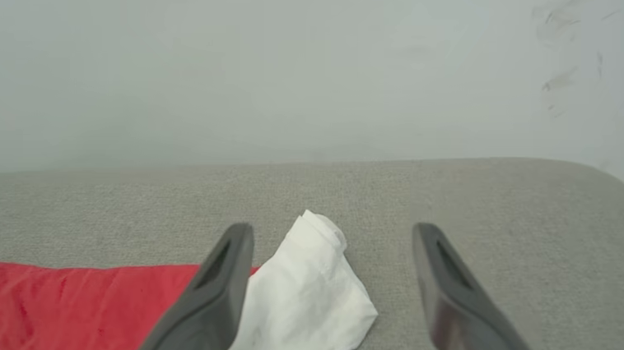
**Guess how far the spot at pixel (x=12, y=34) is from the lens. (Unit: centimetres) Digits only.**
56

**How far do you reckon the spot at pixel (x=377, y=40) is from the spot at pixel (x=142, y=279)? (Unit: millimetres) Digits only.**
432

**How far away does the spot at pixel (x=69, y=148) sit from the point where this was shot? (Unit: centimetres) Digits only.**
65

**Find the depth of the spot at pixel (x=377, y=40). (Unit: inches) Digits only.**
22

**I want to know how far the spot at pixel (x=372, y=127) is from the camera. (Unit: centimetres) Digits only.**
61

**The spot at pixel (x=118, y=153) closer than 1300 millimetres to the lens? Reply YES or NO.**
YES

